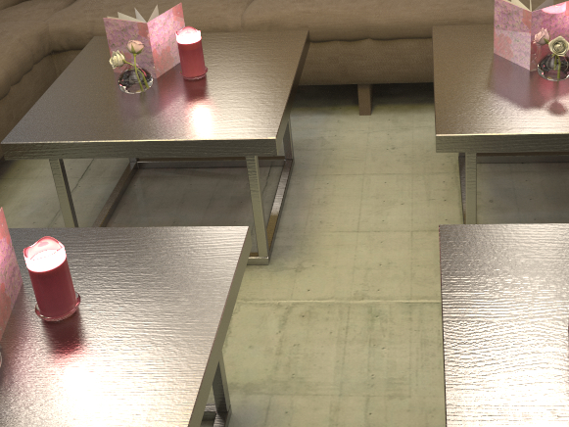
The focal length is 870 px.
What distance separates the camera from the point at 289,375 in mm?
1938

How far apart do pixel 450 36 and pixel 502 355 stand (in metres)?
1.26

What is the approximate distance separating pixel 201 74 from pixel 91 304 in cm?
90

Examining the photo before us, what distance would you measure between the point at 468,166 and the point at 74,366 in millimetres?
1030

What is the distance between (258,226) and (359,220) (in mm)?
329

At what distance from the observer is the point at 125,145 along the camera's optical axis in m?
2.04

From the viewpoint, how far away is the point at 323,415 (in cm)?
183

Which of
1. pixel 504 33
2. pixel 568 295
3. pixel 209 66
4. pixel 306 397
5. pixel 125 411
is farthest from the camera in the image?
pixel 209 66

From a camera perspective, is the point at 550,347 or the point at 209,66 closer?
the point at 550,347

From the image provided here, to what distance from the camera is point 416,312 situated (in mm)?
2058

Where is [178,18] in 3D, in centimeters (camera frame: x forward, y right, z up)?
(234, -29, 53)

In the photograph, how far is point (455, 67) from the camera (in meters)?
2.20

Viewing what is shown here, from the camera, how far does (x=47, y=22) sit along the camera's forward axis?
2.86 meters

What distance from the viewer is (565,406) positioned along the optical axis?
124cm

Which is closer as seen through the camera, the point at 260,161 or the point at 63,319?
the point at 63,319

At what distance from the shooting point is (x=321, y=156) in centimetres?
271

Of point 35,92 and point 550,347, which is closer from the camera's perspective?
point 550,347

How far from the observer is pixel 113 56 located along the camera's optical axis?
7.20 ft

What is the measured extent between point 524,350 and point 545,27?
1.05m

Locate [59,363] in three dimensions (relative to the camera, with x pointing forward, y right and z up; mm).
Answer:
(1426, -349, -230)

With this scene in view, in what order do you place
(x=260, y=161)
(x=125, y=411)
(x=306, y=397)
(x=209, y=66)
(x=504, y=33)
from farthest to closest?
(x=260, y=161)
(x=209, y=66)
(x=504, y=33)
(x=306, y=397)
(x=125, y=411)

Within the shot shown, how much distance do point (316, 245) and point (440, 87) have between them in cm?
54

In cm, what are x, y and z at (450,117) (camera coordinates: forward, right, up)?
(197, 38, 22)
